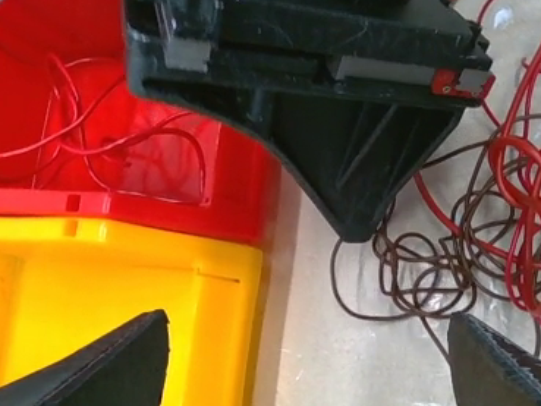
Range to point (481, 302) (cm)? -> Maybe 22.9cm.
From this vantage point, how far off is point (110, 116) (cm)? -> The camera is 34.1cm from point (110, 116).
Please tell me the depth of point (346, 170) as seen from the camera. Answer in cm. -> Estimated at 19.7cm.
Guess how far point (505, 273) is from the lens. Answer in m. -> Close to 0.224m.
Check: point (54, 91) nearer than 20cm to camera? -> nope
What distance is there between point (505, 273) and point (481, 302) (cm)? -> The distance is about 1.6cm.
